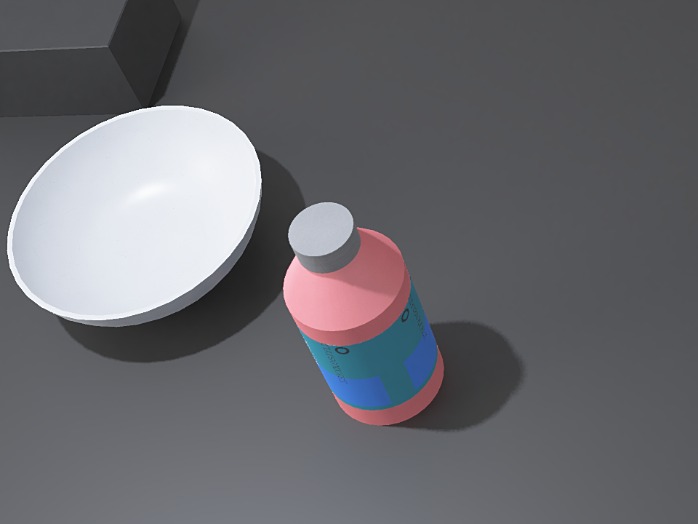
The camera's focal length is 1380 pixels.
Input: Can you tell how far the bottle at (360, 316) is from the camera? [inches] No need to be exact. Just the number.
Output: 24
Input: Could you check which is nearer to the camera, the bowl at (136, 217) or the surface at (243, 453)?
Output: surface at (243, 453)
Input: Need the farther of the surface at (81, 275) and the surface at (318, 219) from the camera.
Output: surface at (81, 275)
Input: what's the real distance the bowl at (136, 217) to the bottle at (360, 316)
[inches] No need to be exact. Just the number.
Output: 9
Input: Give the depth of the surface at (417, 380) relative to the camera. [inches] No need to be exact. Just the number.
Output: 26
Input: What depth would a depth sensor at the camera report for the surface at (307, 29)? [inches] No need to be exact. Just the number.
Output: 35
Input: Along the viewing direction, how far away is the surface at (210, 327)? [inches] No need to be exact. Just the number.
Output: 30
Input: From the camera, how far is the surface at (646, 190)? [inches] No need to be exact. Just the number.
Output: 29
